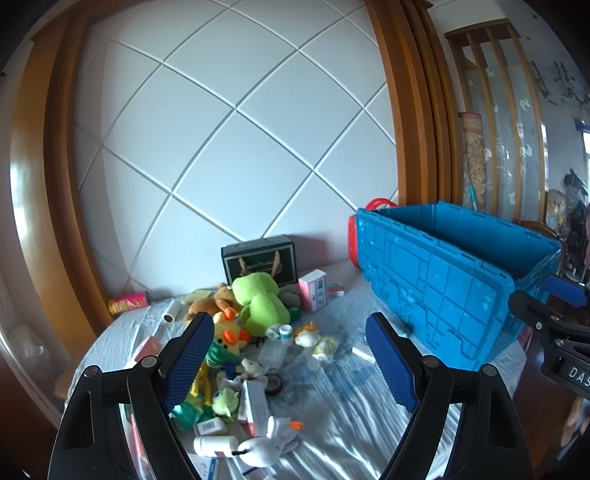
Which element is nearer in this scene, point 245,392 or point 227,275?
point 245,392

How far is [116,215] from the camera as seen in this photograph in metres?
0.744

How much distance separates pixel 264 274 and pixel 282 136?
0.569m

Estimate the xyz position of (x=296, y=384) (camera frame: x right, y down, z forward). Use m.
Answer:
(0.013, 0.310, 0.468)

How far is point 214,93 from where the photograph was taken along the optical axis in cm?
71.5

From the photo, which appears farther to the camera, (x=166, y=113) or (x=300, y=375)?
(x=166, y=113)

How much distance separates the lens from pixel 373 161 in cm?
99.7

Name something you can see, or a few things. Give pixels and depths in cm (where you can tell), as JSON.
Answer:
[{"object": "black gift box", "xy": [258, 260], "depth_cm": 84.9}, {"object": "yellow duck toy", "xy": [229, 334], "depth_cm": 52.2}, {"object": "white bird toy", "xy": [271, 441], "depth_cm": 29.4}, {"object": "green plush", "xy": [260, 301], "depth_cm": 63.6}, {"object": "white bottle", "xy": [216, 445]}]

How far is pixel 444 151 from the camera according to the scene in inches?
36.45

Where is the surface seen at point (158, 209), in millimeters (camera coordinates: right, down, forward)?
(-538, -173, 801)

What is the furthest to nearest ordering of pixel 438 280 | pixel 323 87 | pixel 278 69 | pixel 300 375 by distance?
pixel 323 87 > pixel 278 69 > pixel 300 375 > pixel 438 280

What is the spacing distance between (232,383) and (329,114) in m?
1.045

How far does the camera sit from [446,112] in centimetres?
88.3

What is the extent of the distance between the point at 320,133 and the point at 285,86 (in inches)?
10.51

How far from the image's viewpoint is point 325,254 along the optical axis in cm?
107.7

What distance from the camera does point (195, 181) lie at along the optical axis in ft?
2.670

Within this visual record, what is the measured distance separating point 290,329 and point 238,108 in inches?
32.74

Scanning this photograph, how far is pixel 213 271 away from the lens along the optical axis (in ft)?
3.113
